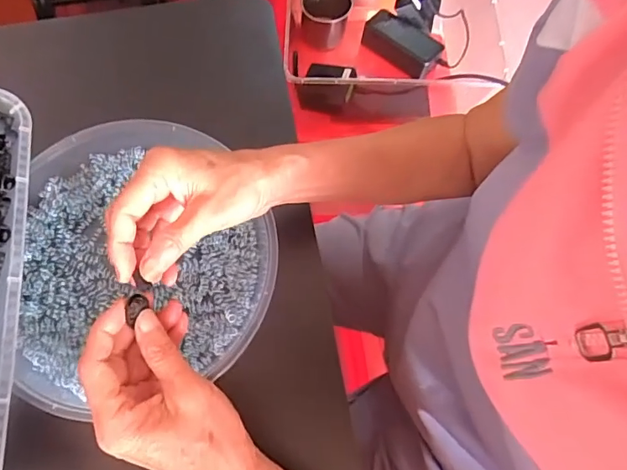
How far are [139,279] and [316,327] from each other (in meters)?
0.400

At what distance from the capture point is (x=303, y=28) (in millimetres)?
851

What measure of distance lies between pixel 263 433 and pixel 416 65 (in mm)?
622

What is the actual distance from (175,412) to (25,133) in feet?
0.793

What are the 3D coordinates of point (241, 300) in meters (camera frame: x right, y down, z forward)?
(-0.059, 0.052, 0.376)

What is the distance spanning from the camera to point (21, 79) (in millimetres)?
500

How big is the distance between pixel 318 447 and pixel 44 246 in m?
0.415

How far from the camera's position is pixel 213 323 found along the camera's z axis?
0.366m

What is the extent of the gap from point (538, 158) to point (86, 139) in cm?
34.9

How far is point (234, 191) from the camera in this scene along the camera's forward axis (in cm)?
28.7

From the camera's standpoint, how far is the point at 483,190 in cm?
34.8

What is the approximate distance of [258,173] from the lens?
11.58 inches

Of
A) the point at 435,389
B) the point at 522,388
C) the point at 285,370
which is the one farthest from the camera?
the point at 285,370

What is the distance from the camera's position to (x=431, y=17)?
0.824 m

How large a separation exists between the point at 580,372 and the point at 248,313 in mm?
212

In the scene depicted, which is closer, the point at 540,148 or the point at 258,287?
the point at 540,148

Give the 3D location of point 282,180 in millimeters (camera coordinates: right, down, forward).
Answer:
(-22, -37, 312)

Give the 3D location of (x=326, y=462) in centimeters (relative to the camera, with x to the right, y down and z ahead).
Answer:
(1.0, 27.2, 60.7)

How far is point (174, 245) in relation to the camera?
0.921 ft

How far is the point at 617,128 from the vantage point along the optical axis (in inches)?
8.45

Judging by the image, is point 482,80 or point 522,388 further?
point 482,80

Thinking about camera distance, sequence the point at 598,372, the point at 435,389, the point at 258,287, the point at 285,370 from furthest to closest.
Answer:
the point at 285,370 → the point at 435,389 → the point at 258,287 → the point at 598,372
